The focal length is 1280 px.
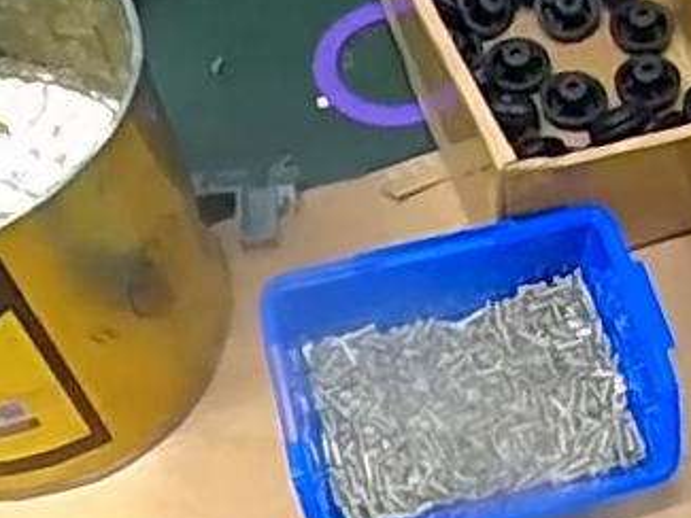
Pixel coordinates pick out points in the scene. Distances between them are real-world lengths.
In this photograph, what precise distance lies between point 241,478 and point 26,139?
0.407 ft

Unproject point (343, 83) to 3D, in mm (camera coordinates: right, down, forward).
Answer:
(0, -66, 483)

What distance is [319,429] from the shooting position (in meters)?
0.388

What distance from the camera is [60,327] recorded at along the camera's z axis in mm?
359

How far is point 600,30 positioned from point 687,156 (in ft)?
0.210

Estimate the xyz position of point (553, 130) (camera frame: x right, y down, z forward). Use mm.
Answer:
(74, -46, 451)

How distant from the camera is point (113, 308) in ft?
1.181

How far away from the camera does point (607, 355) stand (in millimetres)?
387

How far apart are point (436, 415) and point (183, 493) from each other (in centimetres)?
8.0

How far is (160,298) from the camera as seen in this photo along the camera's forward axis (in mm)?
376

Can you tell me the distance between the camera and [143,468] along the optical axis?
0.407 metres

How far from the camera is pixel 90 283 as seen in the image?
35.4 centimetres

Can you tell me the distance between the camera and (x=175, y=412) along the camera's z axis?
41.3cm

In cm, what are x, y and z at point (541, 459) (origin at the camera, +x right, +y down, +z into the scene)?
(5.8, 5.9, 38.0)

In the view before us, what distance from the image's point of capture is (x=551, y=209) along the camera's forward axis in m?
0.393
